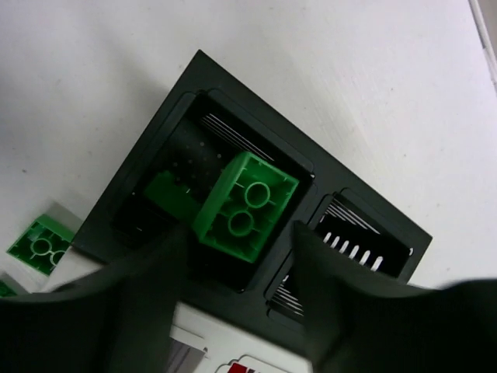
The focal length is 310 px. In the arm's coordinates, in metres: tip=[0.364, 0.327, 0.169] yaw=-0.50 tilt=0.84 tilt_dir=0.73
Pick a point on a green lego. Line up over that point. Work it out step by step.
Green lego: at (42, 245)
Where the gripper would land: (192, 196)
Gap right in the image: about -0.117 m
Gap up in the image: about -0.028 m
Image right, in the arm's axes = (cos(yaw), sin(yaw)) = (cos(-0.50), sin(-0.50)) = (0.878, -0.479)
Image up, in the arm's axes = (-sin(yaw), cos(yaw)) = (0.479, 0.878)
Move = gap right * image right + gap up * image up = -0.117 * (0.878, -0.479) + (-0.028) * (0.479, 0.878) = (-0.116, 0.031) m
Goal = tip + move = (0.364, 0.327) + (-0.116, 0.031) = (0.248, 0.358) m
Length of the move = sqrt((-0.116)^2 + 0.031^2) = 0.120 m
Lined up before the move (within 0.02 m)? 0.120 >= 0.02, so no
